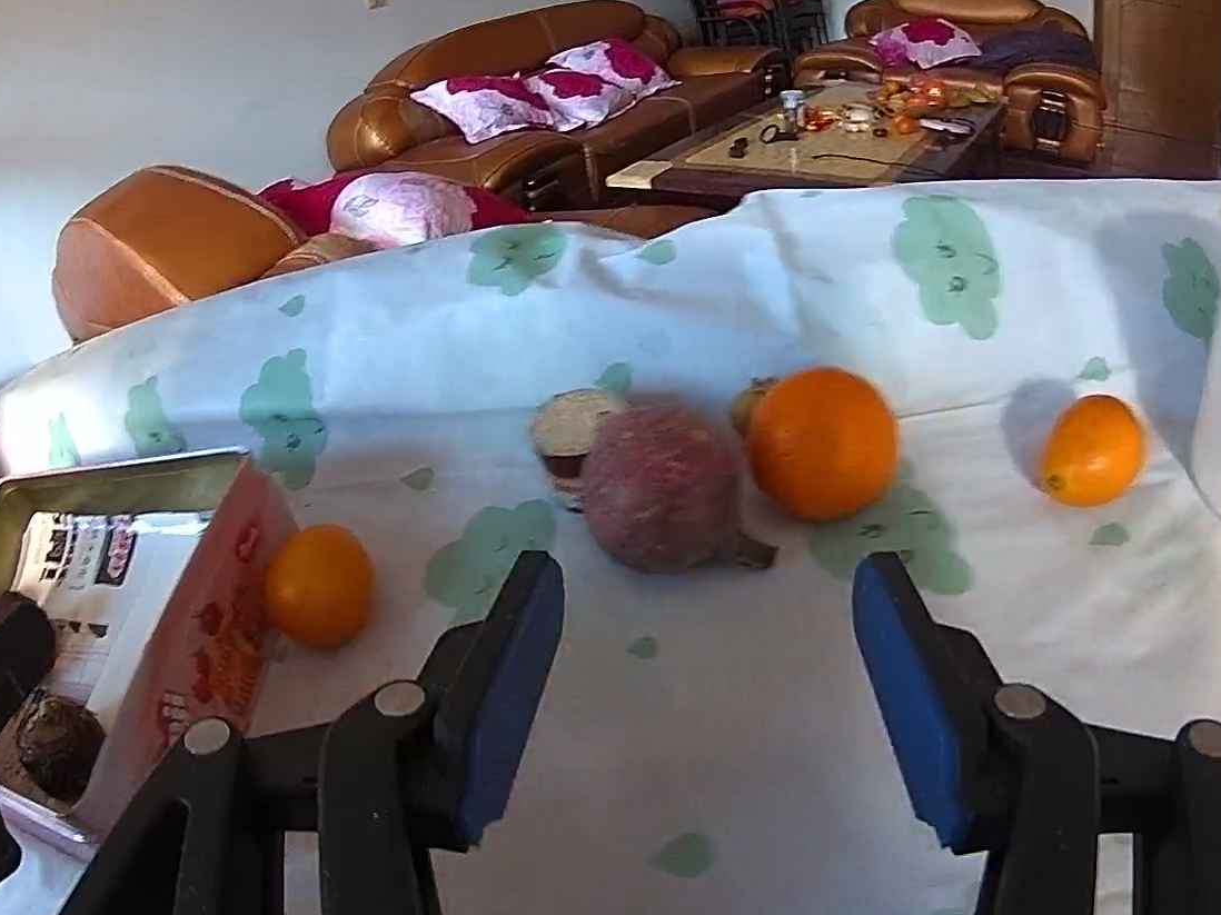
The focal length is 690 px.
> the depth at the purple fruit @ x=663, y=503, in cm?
17.6 centimetres.
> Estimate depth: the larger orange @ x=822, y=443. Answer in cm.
19.7 centimetres.
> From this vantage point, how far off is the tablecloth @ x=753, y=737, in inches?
6.1 inches.
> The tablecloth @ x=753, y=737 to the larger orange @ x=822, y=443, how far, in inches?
3.4 inches.
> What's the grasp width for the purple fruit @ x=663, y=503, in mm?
44 millimetres.
